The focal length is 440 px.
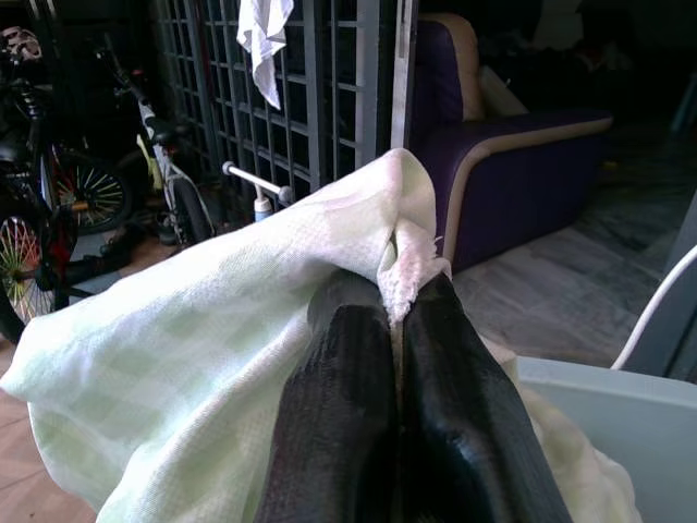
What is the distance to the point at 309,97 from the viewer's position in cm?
114.0

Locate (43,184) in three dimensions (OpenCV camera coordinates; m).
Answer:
(-0.922, -0.223, 1.334)

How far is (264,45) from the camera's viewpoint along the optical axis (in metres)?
1.164

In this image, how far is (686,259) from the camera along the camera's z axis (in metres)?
0.295

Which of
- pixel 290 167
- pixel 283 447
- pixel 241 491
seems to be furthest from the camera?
pixel 290 167

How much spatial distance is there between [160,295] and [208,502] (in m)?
0.048

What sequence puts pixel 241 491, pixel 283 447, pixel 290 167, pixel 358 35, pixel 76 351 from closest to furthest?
1. pixel 283 447
2. pixel 241 491
3. pixel 76 351
4. pixel 358 35
5. pixel 290 167

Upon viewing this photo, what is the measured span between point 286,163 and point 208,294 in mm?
1329

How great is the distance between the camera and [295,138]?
131.1 centimetres

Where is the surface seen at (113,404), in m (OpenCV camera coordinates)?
(-0.066, 0.041, 0.125)

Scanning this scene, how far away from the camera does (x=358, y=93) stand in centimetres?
110.2

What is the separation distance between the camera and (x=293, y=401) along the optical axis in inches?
2.38

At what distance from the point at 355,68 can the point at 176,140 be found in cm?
70.8

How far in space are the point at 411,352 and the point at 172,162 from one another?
5.378 ft

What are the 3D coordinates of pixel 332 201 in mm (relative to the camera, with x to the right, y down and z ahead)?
(-3, -12, 95)

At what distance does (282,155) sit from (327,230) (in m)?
1.386

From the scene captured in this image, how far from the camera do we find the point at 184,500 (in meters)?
0.083

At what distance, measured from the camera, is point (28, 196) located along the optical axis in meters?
1.274

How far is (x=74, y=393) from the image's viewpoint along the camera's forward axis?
125 mm

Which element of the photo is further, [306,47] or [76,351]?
[306,47]

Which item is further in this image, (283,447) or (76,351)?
(76,351)

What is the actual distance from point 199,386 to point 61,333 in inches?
1.80
